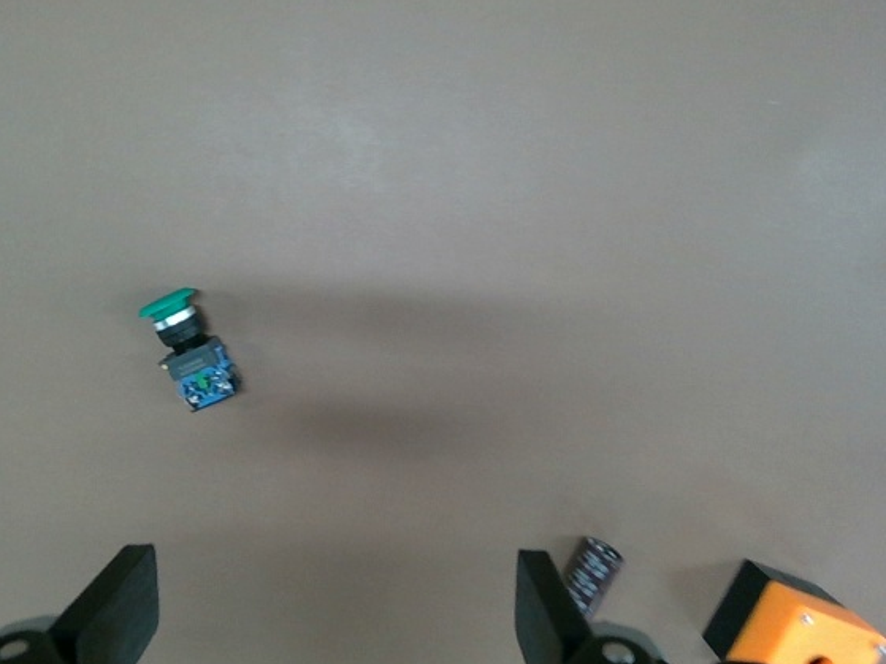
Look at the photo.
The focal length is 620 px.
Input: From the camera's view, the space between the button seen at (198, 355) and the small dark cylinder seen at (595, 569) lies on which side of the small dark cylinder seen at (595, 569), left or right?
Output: left
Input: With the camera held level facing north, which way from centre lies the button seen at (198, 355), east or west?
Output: west
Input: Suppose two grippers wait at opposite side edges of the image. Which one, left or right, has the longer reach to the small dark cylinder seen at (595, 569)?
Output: left
